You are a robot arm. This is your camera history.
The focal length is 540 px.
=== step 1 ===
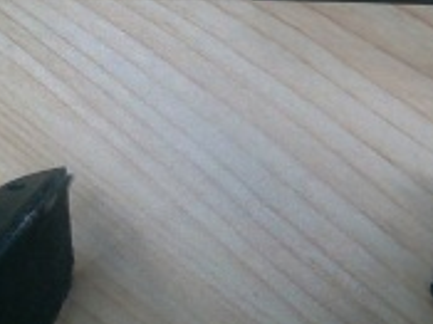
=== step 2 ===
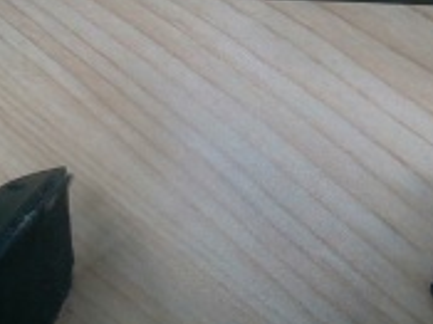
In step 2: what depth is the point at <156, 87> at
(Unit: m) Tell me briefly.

Approximately 0.127 meters.

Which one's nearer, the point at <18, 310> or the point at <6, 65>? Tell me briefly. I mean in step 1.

The point at <18, 310>, I think.

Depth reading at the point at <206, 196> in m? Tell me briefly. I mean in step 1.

It's roughly 0.113 meters from the lens.

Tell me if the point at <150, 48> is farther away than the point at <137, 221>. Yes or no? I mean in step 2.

yes

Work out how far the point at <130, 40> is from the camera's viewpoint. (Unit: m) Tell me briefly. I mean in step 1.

I'd estimate 0.134 meters.

